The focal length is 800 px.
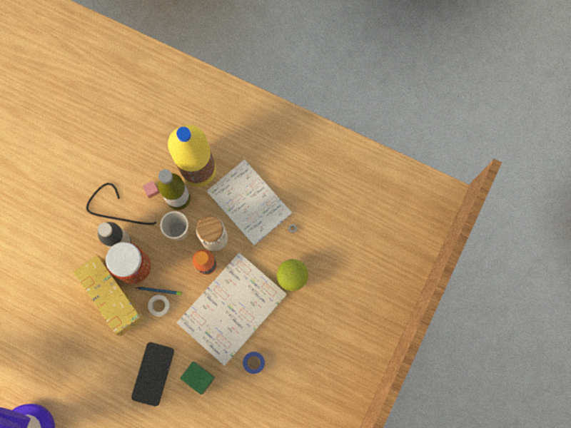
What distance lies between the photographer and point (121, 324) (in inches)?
73.41

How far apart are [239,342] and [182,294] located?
0.183 metres

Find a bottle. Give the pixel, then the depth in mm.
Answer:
(204, 262), 1848 mm

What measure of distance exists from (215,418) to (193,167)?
0.597 metres

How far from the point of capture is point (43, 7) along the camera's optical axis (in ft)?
6.891

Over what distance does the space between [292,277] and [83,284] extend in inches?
19.36

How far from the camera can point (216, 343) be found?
1.915 metres

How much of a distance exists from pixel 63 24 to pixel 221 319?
2.885ft

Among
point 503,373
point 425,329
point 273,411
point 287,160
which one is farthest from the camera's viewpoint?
point 503,373

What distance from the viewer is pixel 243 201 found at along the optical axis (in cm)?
198.5

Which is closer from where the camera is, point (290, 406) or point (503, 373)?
point (290, 406)

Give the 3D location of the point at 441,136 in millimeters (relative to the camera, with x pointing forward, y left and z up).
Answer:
(2989, -584, 290)

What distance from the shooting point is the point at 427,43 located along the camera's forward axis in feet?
10.049

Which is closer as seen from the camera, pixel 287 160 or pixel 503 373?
pixel 287 160

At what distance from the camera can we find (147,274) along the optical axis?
1937 millimetres

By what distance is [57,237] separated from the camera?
197.8 cm

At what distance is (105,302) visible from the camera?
6.152 ft

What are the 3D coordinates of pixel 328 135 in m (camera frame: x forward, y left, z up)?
(2.032, -0.110, 0.201)
